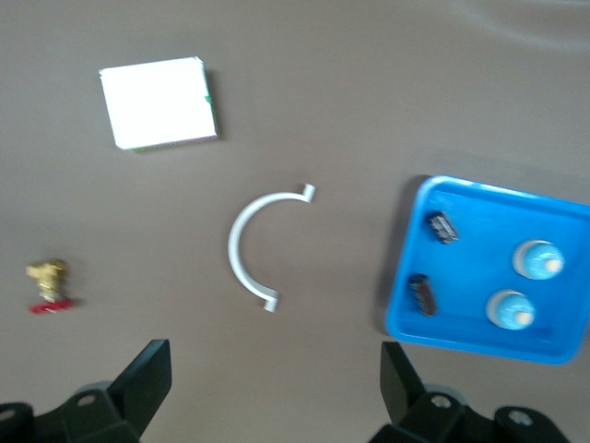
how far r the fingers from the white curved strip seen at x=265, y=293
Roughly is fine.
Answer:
38 centimetres.
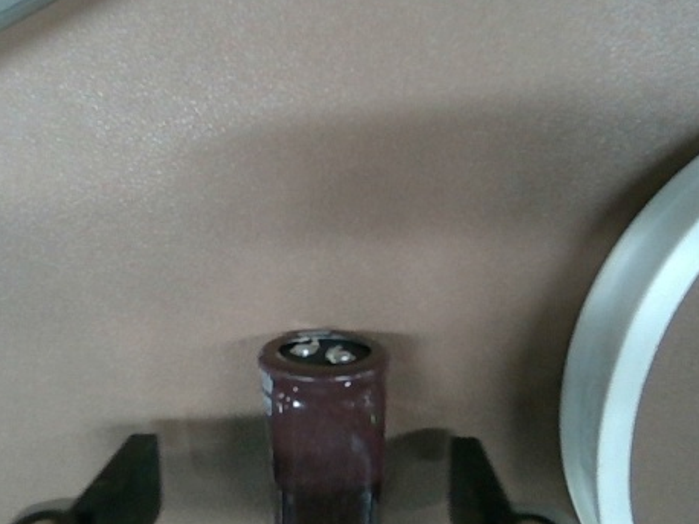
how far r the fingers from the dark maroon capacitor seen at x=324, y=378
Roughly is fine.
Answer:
5 centimetres.
